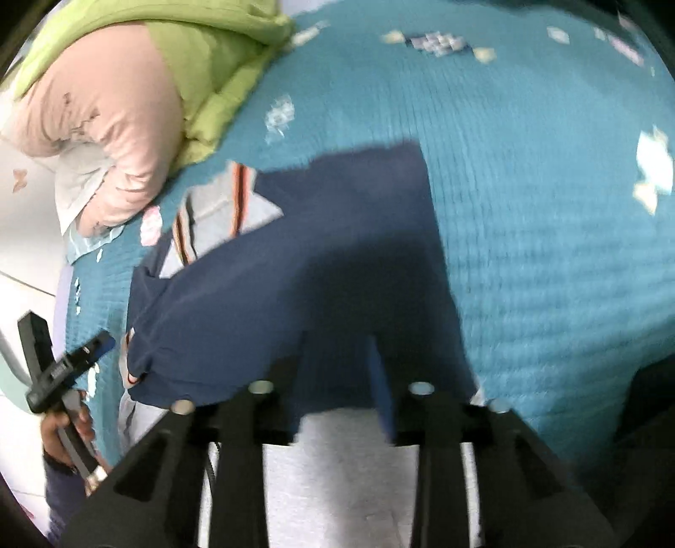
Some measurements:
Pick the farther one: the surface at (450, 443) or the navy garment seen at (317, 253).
The navy garment seen at (317, 253) is deeper.

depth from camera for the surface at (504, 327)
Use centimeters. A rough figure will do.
Roughly 14 cm.

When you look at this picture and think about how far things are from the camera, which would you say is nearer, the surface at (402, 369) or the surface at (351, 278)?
The surface at (402, 369) is nearer the lens.

